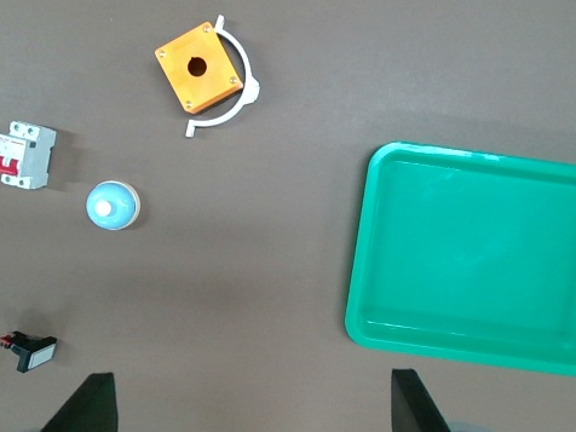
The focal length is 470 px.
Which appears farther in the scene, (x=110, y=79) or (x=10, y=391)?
(x=10, y=391)

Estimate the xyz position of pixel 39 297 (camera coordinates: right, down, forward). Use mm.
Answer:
(-336, 109, 627)

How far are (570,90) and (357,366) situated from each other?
442 mm

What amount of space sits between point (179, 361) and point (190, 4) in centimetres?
46.3

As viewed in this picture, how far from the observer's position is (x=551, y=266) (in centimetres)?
60.1

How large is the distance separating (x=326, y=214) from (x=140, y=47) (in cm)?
31.4

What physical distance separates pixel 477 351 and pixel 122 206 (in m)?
0.482

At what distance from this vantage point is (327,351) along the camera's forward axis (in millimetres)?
626

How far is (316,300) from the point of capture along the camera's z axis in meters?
0.618

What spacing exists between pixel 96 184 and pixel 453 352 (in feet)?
1.663

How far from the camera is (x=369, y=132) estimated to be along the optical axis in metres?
0.587

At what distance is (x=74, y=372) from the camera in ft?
2.101

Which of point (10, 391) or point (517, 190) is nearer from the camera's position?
point (517, 190)

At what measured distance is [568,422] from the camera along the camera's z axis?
630mm

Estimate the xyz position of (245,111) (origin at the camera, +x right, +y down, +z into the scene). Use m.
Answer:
(-0.054, -0.131, 0.588)

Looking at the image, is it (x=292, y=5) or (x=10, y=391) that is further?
(x=10, y=391)

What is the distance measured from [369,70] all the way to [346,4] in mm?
85

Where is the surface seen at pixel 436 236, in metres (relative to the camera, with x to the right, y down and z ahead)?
(0.190, 0.026, 0.601)

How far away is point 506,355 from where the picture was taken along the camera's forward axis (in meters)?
0.598

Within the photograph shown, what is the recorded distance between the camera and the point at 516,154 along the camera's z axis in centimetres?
58.6

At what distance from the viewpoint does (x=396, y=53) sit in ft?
1.882
